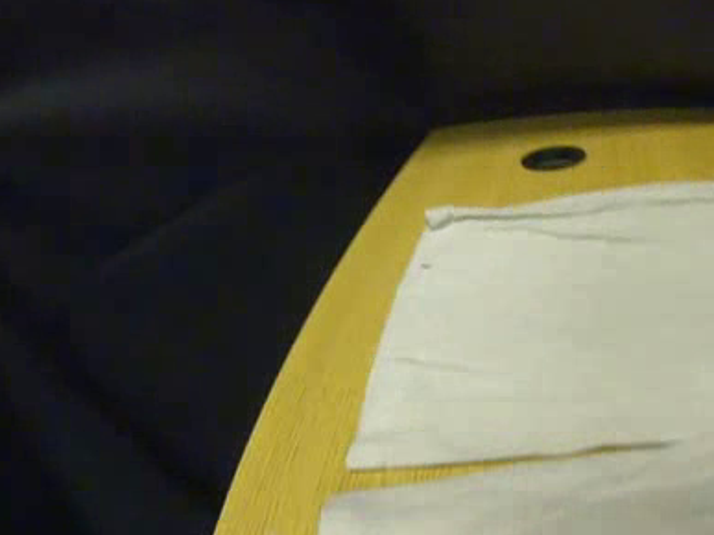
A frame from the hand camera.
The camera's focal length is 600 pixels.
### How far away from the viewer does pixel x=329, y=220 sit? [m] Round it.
0.66

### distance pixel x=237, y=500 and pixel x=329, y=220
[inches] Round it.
18

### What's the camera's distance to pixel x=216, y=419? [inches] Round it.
28

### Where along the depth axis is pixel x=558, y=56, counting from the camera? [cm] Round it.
50

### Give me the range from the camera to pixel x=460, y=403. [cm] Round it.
24

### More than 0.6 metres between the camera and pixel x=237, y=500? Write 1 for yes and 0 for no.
0

